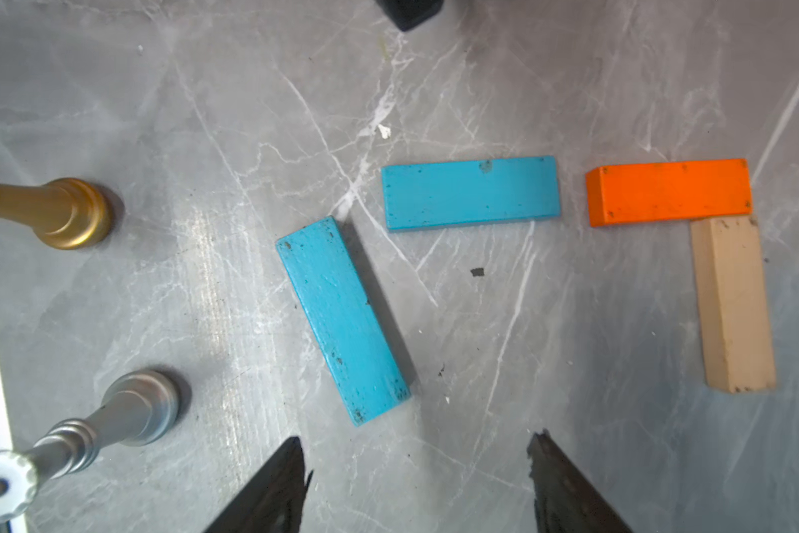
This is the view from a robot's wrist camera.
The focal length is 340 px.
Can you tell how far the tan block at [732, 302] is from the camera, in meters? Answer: Approximately 0.181 meters
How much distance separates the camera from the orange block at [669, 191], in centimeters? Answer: Approximately 18.0 centimeters
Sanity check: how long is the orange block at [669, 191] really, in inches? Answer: Approximately 3.6 inches
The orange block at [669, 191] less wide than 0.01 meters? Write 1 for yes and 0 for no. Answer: 0
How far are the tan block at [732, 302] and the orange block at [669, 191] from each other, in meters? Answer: Approximately 0.066 meters
